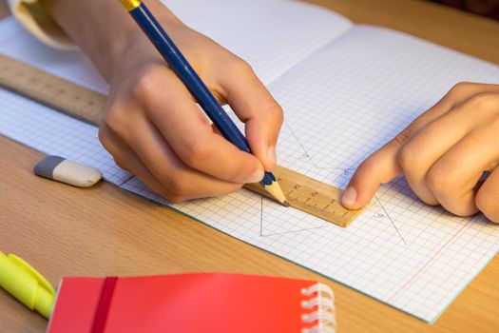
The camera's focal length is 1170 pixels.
Q1. What is the depth value of the white eraser at (67,171)?
1: 33.4 cm
2: 19.0 cm
3: 58.7 cm
A1. 3

Q2. From the image, estimate how long the white eraser at (67,171) really is.
1: 14.8 cm
2: 7.1 cm
3: 3.4 cm
A2. 3

